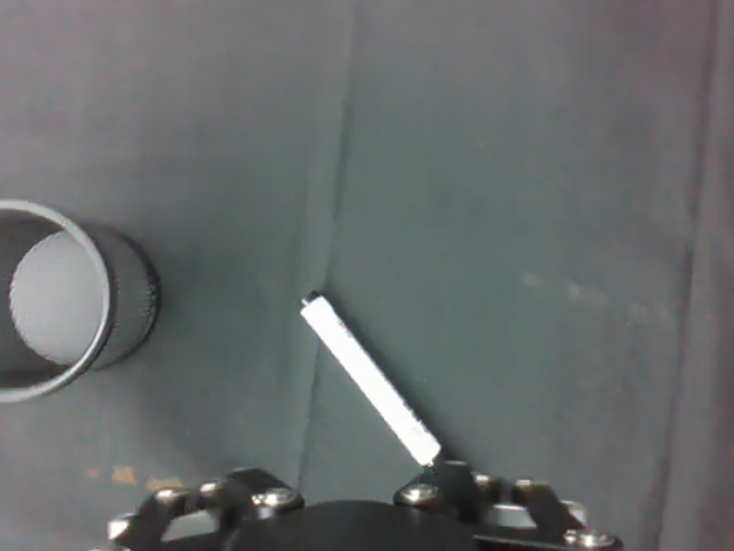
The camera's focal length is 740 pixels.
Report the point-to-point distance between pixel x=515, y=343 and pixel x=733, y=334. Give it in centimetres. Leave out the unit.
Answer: 12.4
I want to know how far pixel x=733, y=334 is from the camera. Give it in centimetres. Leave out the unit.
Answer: 42.7
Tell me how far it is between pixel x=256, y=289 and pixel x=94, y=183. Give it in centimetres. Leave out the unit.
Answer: 10.8
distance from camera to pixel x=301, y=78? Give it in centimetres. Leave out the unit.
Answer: 42.4
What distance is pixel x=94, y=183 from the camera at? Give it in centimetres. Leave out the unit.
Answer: 41.9
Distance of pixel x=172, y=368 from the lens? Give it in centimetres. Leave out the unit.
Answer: 41.8
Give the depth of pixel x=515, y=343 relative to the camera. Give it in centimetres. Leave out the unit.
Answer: 42.4
